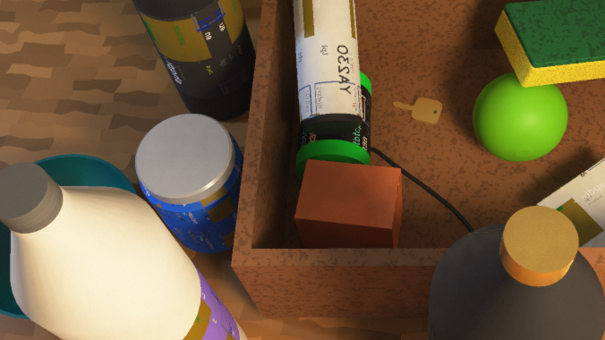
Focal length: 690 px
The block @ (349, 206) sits 553 millimeters from the camera.
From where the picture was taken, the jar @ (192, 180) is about 553 millimeters away.
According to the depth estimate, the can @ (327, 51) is 565 millimeters from the camera.
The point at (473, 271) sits 317 millimeters from the camera.
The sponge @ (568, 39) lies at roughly 571 millimeters from the camera.
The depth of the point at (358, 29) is 697 millimeters.
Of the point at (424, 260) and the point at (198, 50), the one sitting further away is the point at (198, 50).
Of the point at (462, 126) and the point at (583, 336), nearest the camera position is the point at (583, 336).
